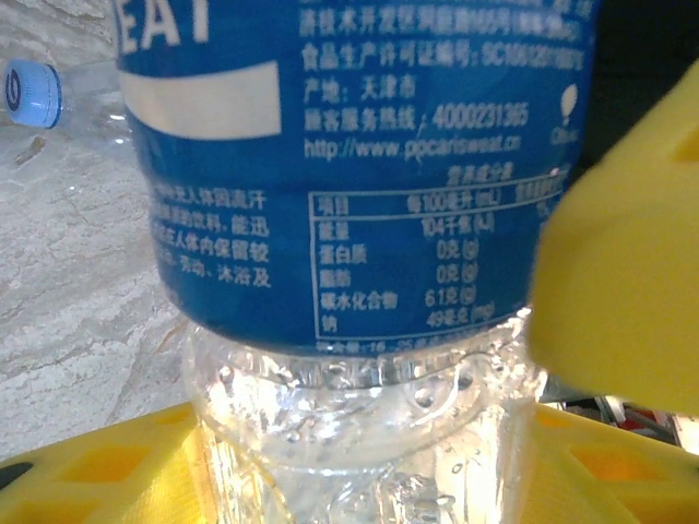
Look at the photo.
- distance from fingertips to the blue-labelled bottle near [360, 164] (cm): 6.1
